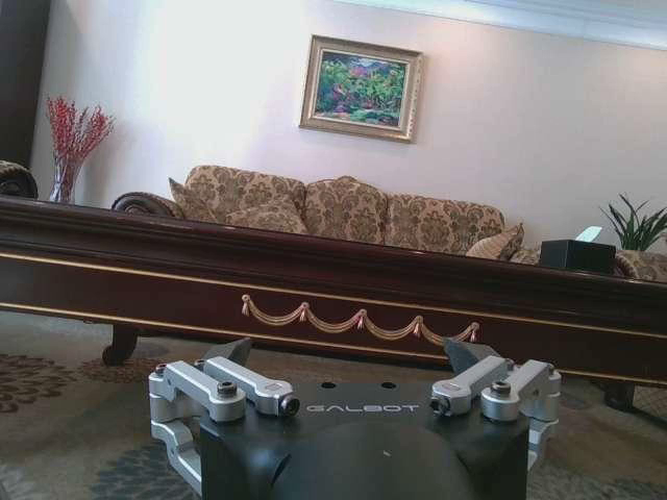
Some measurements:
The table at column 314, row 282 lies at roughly 0.768 m from the camera.
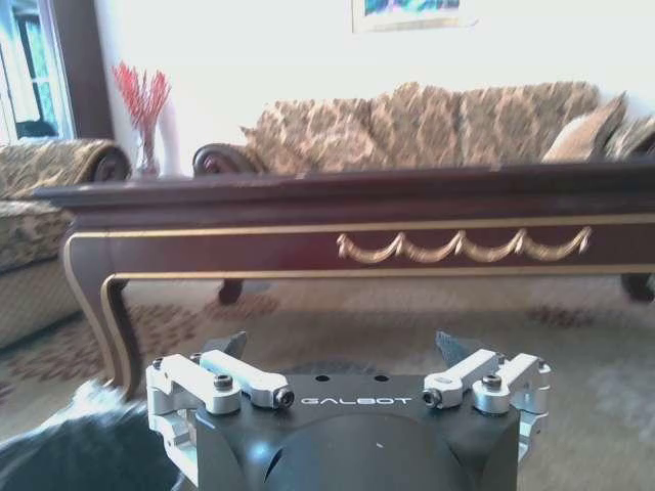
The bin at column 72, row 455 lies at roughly 0.430 m from the camera.
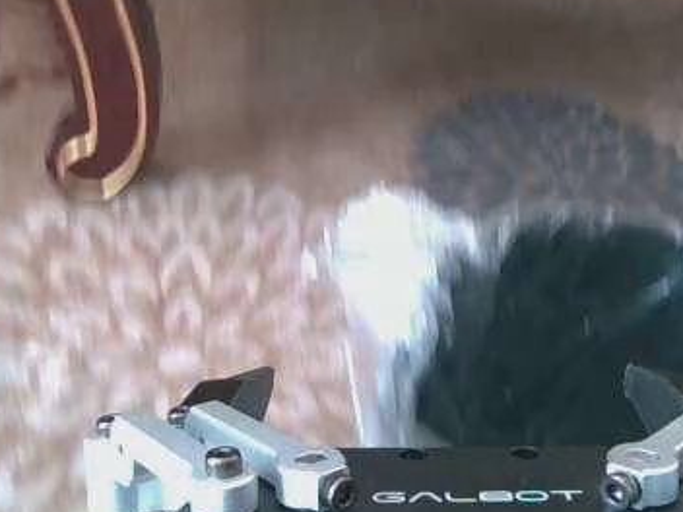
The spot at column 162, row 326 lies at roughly 0.613 m from the camera.
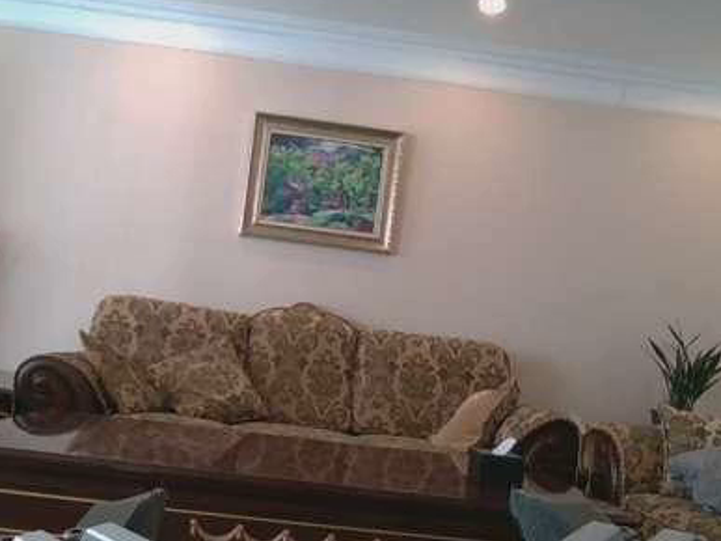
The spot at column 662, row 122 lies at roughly 4.158 m from the camera.
